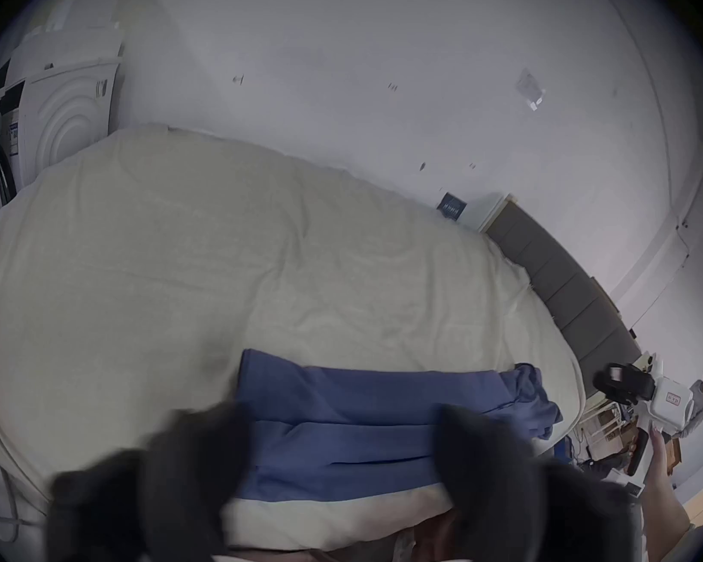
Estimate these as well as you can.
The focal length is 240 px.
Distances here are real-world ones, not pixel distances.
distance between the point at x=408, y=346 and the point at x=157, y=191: 0.60 m.
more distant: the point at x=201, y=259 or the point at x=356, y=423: The point at x=201, y=259.
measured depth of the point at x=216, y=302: 0.29 m.
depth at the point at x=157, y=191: 0.39 m.
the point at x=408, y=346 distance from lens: 0.40 m.
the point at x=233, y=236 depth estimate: 0.40 m.
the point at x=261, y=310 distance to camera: 0.32 m.
